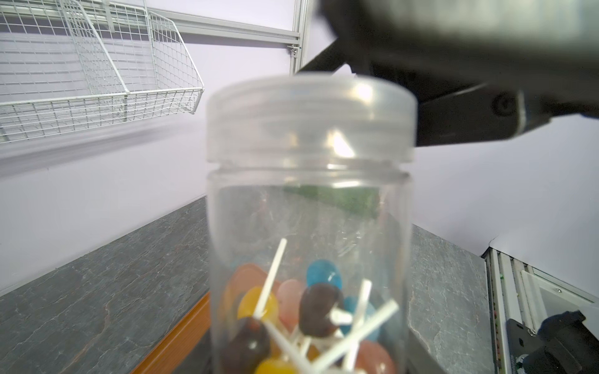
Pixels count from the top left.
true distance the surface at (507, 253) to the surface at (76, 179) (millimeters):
1024
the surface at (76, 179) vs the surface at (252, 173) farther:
surface at (76, 179)
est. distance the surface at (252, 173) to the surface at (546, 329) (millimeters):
468
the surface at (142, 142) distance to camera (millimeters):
456
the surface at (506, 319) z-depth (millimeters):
437
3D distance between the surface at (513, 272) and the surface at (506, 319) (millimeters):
165
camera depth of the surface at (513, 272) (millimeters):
541
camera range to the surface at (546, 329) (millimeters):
294
